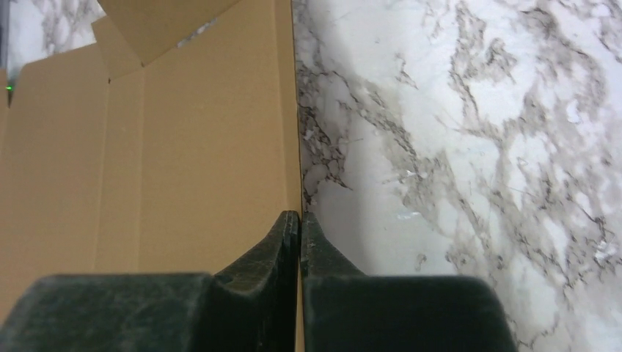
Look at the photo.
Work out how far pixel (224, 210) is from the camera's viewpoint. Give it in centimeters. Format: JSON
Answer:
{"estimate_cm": 23.5}
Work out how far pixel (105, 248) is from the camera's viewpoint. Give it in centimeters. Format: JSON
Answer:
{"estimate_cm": 29.7}
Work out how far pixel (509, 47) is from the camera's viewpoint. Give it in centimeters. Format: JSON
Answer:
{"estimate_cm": 22.1}
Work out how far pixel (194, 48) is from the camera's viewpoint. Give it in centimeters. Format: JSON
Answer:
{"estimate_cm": 29.2}
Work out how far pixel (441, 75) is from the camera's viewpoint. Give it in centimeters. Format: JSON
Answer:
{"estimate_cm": 23.4}
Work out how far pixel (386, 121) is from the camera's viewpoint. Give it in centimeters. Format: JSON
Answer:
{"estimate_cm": 24.1}
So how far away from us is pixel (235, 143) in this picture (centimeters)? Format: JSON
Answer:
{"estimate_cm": 24.1}
